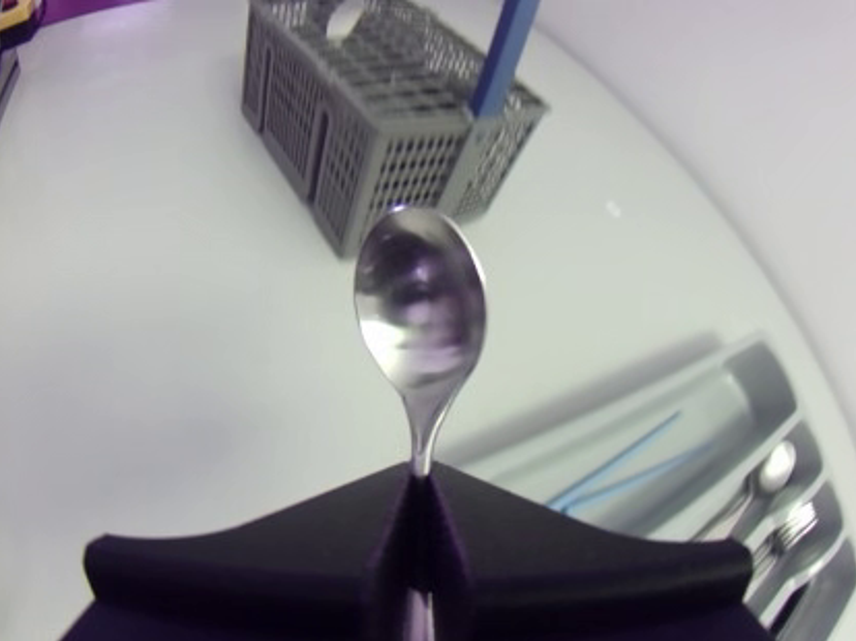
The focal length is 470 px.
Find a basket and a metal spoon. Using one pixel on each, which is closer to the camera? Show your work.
Basket: pixel (354, 102), depth ≈ 23.4 cm
Metal spoon: pixel (418, 286), depth ≈ 10.3 cm
Compare the depths: 10.3 < 23.4
Closer to the camera: metal spoon
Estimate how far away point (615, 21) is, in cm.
61.6
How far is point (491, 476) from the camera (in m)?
0.244
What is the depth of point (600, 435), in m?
0.312
